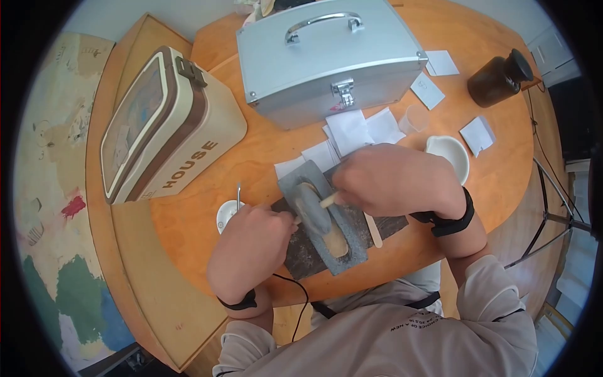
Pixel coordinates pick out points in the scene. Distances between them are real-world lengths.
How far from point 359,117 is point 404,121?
3.50 inches

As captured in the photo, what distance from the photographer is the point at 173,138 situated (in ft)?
0.707

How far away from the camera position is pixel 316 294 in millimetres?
378

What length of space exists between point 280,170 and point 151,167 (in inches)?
9.31

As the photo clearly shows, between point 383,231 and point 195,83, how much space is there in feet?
1.212

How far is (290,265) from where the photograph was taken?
0.337 metres

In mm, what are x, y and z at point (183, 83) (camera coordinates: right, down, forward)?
(-162, -140, 181)

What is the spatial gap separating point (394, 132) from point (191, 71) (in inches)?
13.64

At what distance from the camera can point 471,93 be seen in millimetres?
273

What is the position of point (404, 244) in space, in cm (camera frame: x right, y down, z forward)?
(18.4, 10.1, 33.0)

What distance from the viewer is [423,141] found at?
11.76 inches

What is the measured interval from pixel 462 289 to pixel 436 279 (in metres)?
0.281

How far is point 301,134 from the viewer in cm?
35.3

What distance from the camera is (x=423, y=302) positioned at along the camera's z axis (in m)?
0.341

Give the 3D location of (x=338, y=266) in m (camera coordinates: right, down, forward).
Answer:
(0.044, 0.109, 0.266)

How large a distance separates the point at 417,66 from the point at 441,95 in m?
0.177

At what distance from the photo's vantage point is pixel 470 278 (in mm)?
173

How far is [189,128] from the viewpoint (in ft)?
0.729
